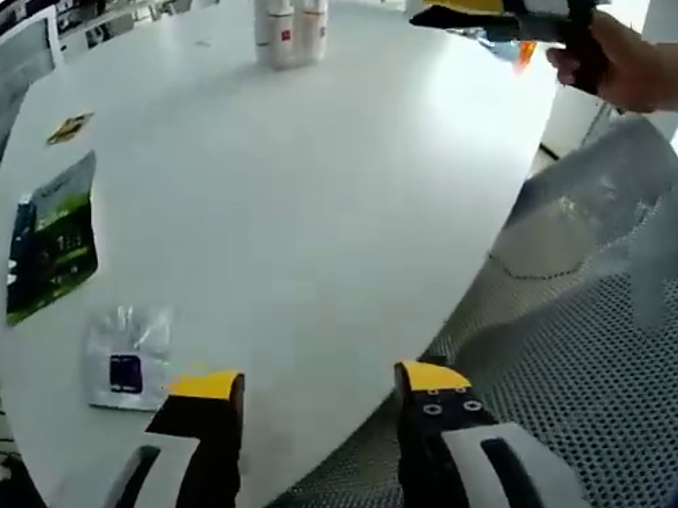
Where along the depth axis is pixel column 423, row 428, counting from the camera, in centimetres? 6.8 centimetres
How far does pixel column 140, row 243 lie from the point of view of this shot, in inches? 6.5 inches
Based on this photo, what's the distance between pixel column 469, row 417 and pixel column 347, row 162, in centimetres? 20.9 centimetres
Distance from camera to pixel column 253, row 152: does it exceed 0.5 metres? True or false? false
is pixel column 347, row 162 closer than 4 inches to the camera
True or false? false
